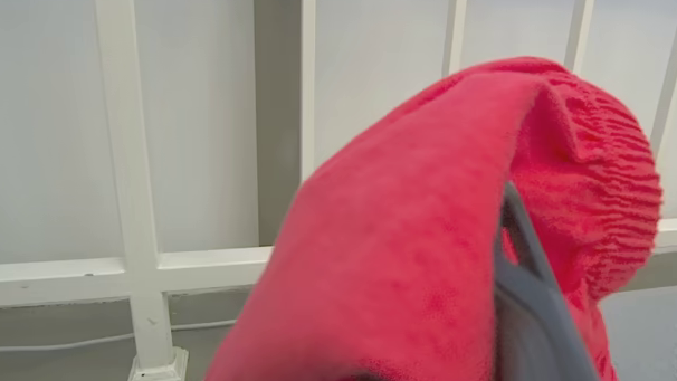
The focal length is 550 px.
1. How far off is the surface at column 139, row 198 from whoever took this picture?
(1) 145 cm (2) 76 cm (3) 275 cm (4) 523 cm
2
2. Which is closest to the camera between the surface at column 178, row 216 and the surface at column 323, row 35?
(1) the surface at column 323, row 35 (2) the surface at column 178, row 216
1
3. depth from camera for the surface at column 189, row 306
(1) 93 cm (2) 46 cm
1
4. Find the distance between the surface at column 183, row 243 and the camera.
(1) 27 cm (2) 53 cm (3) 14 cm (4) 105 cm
4
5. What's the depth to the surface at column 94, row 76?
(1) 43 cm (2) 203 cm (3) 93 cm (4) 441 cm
3
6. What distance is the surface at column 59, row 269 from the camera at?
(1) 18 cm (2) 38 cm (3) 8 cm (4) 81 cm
4
